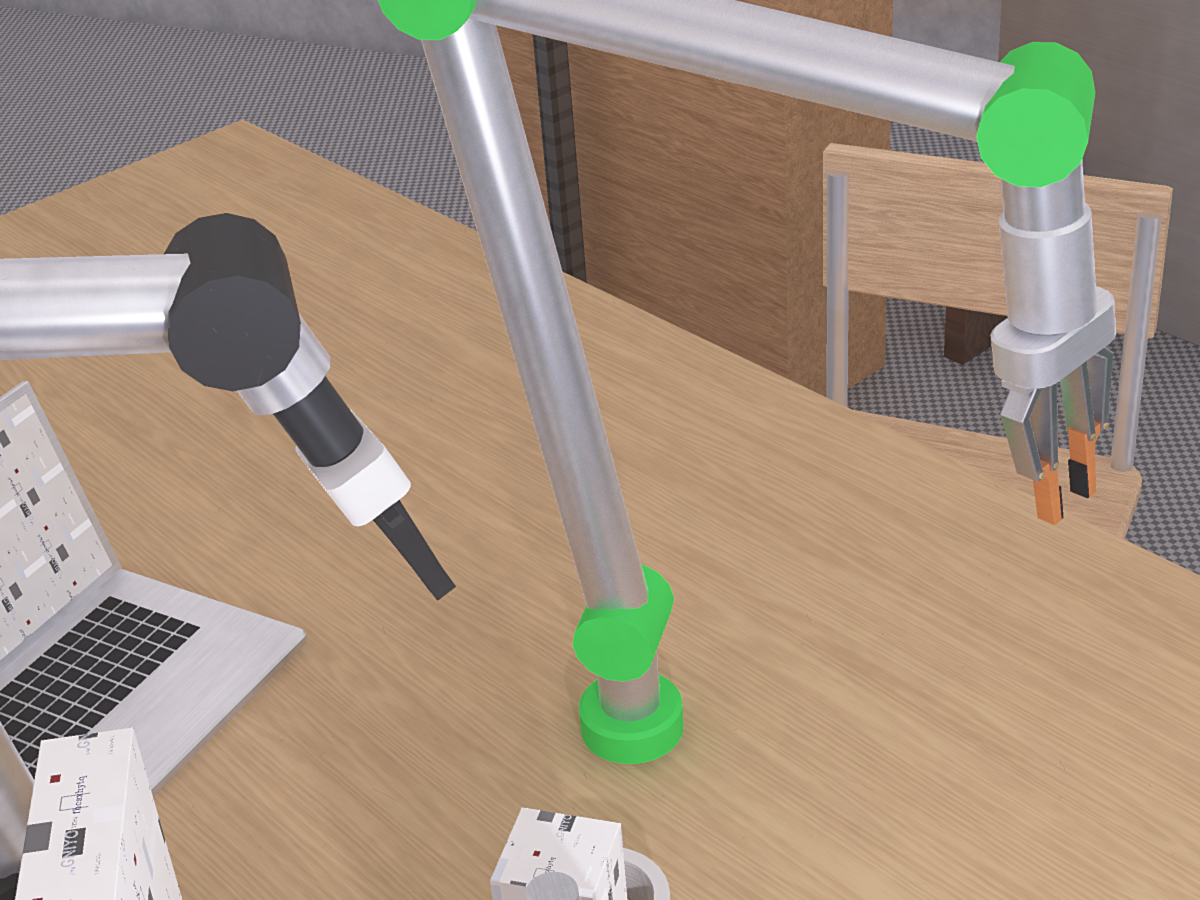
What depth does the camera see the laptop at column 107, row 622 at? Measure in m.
Roughly 1.74 m.
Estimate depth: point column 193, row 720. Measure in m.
Looks like 1.62 m.
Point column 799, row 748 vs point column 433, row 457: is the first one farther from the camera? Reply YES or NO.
NO.
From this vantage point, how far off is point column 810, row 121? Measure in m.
Around 3.02 m.
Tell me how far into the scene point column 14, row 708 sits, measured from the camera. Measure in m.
Depth: 1.65 m.
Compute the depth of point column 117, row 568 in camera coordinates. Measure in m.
It's about 1.81 m away.
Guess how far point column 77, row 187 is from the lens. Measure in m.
Roughly 2.56 m from the viewpoint.
